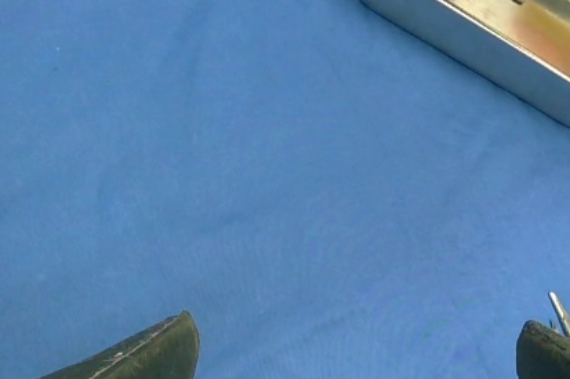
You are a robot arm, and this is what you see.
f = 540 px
In the direction the gripper is pointing, how far off is the blue cloth @ (178, 123)? A rough figure will do.
Answer:
About 180 mm
Please check if the fingers are aligned to the blue cloth @ (178, 123) within 50 mm.
Answer:
Nope
